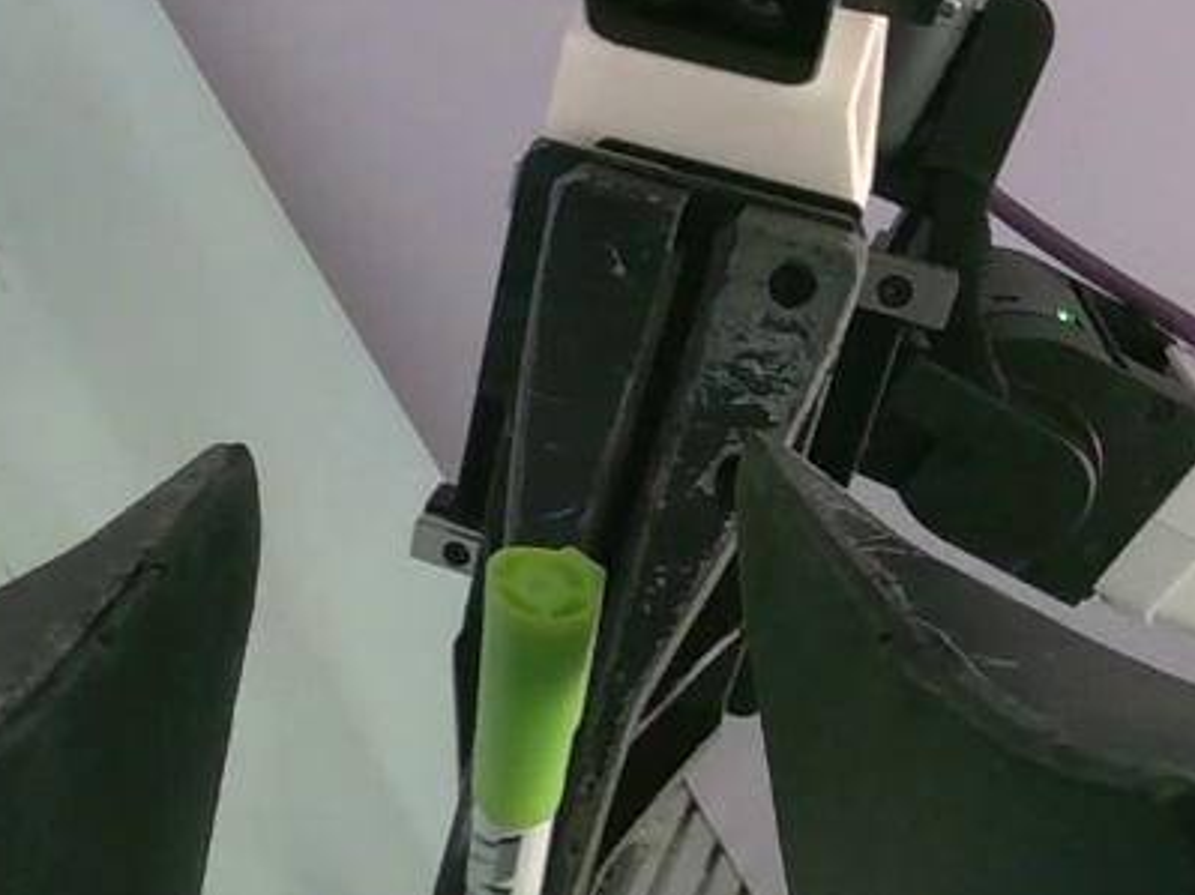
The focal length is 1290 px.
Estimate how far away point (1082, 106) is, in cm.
65.3
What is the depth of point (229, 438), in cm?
59.9
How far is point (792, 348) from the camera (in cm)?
20.6
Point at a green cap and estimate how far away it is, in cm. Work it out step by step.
Pixel: (540, 585)
Edges: (480, 683), (585, 692)
Size in the image = sqrt((585 - 480)^2 + (692 - 683)^2) = 105 px
True size: about 1.1 cm
Distance = focal length * true size / size in the image = 1290 * 1.1 / 105 = 13.5 cm
